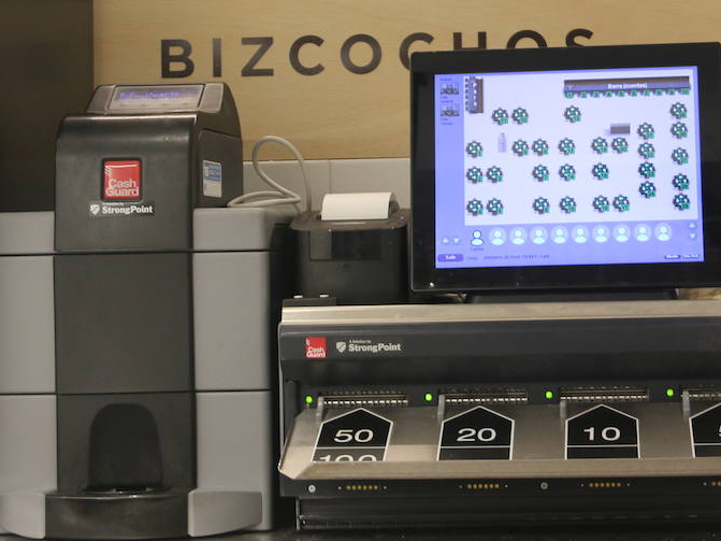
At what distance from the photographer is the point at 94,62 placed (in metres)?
2.81

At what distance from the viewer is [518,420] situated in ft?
6.56

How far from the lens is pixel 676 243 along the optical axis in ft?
6.62

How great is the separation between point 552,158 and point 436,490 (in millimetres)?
596

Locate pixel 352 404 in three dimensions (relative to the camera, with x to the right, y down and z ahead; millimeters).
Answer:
(-11, 224, 2043)

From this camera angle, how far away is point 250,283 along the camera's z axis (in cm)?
206

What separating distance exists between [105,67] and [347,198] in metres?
0.93

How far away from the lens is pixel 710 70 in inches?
78.9

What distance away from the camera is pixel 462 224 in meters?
2.07

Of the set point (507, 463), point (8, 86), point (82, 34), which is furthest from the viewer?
point (82, 34)

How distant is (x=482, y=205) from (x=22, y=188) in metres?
0.88

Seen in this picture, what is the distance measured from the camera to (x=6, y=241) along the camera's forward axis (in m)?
2.12

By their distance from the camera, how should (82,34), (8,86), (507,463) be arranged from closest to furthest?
(507,463) → (8,86) → (82,34)

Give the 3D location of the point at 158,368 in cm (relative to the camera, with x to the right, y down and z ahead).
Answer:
(-34, 16, 208)

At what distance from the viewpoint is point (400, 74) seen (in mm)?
2741

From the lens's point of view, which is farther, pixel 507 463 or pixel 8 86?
pixel 8 86

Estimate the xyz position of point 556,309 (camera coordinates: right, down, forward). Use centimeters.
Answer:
(32, 6, 197)

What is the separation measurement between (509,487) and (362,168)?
1.01 m

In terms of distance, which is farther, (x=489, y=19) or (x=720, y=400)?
(x=489, y=19)

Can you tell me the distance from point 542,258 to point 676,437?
37 centimetres

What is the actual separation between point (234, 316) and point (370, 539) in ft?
1.42

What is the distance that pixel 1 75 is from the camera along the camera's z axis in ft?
7.37

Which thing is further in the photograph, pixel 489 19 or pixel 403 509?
pixel 489 19
